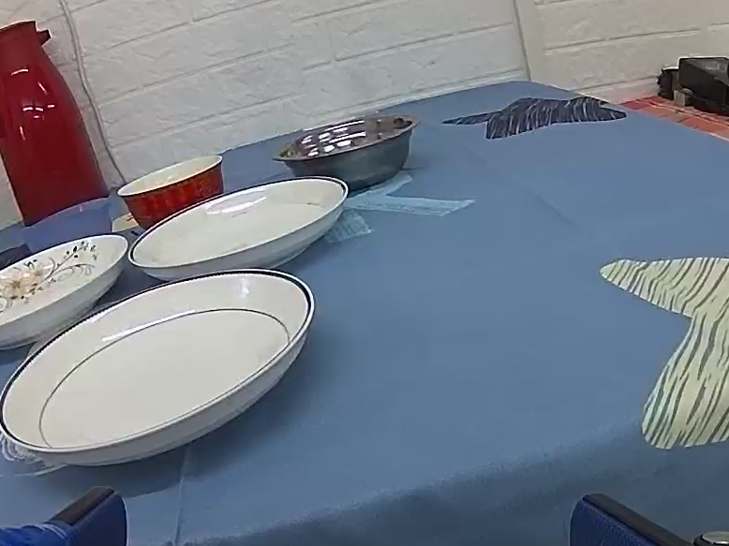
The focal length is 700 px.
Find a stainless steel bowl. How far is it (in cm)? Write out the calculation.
Position in the image: (364, 152)
Endpoints: (289, 166), (410, 144)
Size in pixels = √((410 - 289)² + (166 - 144)²) = 123 px
True size ≈ 11.3 cm
Distance from the camera = focal length × true size / size in pixels = 700 × 11.3 / 123 = 64.3 cm
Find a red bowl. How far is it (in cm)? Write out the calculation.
Position in the image: (160, 194)
Endpoints: (129, 209), (221, 167)
Size in pixels = √((221 - 129)² + (209 - 167)²) = 101 px
True size ≈ 9.6 cm
Distance from the camera = focal length × true size / size in pixels = 700 × 9.6 / 101 = 66.5 cm
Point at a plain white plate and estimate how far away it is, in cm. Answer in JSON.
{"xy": [156, 371], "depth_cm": 38.0}
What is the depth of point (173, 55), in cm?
99.2
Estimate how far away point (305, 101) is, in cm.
104.6
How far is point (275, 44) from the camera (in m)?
1.004
